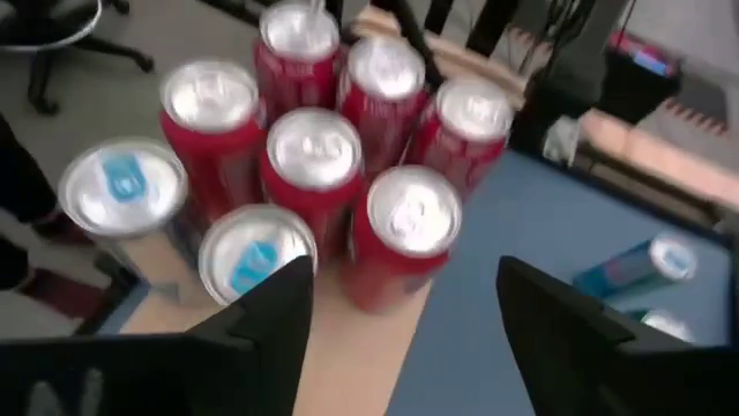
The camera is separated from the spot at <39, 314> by 43.0 inches.
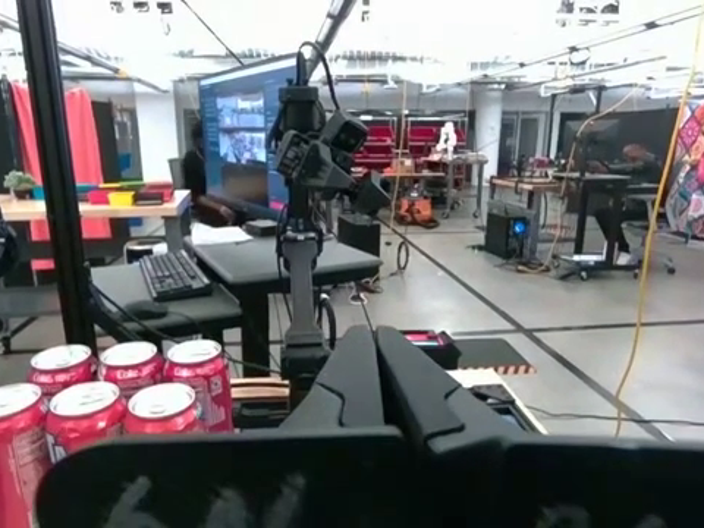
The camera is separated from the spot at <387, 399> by 3.4 inches.
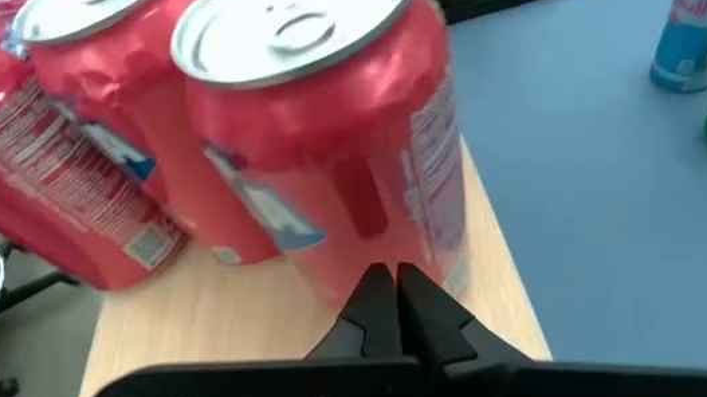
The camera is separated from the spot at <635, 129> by 14.7 inches.
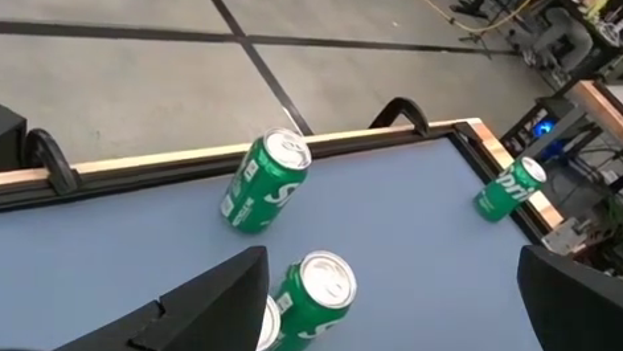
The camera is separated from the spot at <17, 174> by 17.0 inches.
